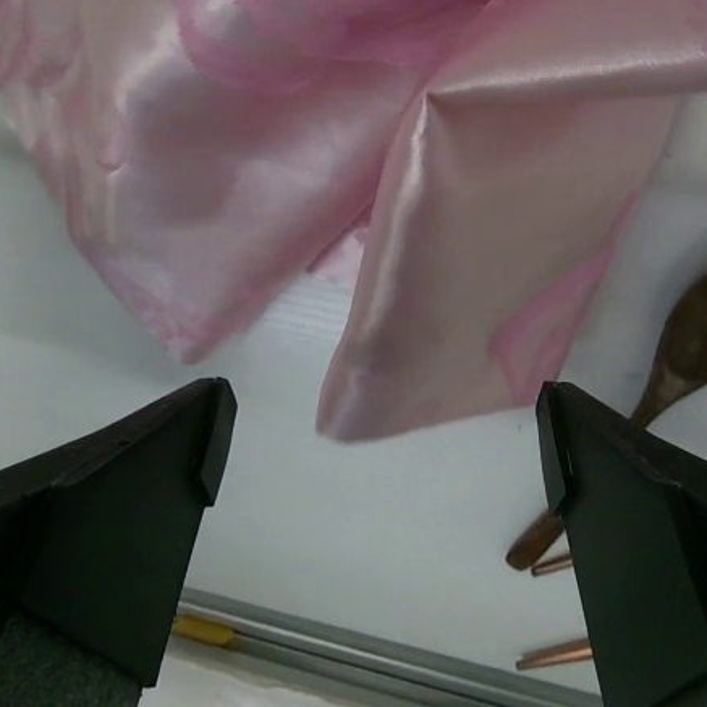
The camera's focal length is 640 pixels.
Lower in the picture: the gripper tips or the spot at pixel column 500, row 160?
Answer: the gripper tips
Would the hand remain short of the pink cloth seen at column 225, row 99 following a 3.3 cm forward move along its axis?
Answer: yes
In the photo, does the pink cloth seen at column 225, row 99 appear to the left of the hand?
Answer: yes
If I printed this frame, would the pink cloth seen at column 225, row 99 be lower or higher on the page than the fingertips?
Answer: higher
